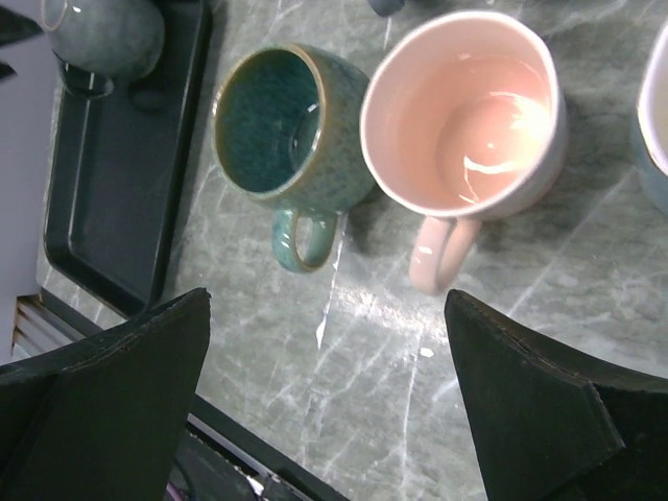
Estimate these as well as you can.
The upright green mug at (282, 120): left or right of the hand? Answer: left
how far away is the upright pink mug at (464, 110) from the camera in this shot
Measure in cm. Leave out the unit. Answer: 25.2
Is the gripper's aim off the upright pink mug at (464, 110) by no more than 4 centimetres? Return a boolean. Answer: false
